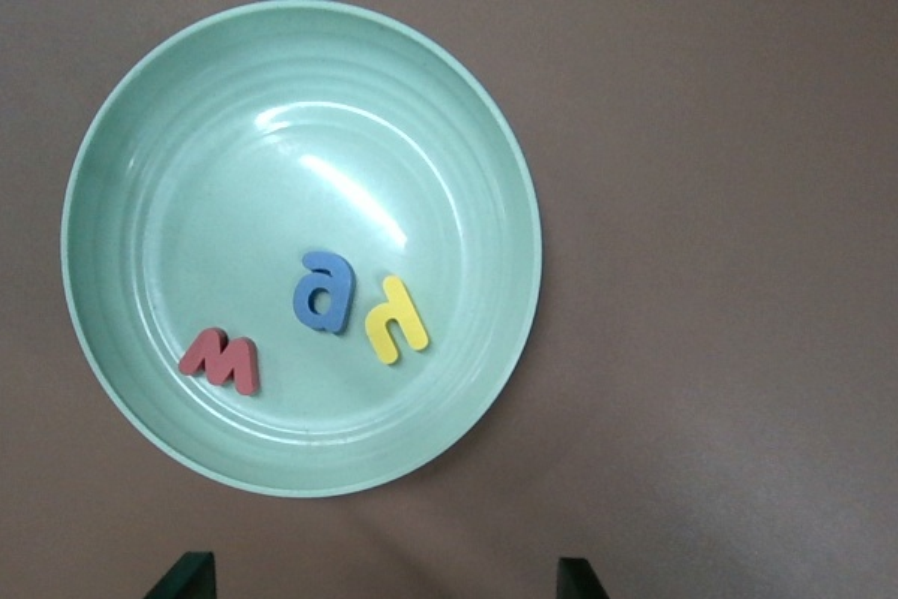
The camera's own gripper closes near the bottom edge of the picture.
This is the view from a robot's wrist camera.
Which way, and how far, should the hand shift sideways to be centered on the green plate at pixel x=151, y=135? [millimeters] left 107 millimeters
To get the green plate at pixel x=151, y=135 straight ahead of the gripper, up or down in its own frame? up
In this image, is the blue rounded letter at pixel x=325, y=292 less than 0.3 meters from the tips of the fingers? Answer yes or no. yes
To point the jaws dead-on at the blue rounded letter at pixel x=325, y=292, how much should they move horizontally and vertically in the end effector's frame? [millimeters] left 33 millimeters, then up 86 millimeters
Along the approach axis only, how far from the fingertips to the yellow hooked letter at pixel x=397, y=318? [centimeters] 9.2 centimeters
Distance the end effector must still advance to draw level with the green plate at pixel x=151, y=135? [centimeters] 9.8 centimeters
